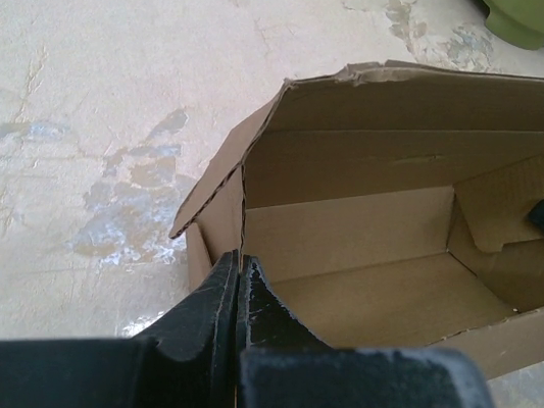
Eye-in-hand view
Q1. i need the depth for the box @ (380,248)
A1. 9.6 inches

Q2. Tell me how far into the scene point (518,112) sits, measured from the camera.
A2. 5.8 inches

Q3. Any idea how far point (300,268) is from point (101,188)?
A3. 5.0 inches

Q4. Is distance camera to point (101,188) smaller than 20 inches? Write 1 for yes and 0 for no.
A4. 1

